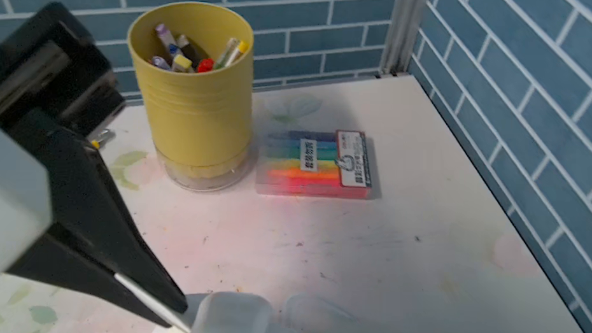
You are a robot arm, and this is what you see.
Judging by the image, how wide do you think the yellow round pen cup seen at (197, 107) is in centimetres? 10.5 centimeters
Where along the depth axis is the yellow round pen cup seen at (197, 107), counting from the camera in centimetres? 41.1 centimeters
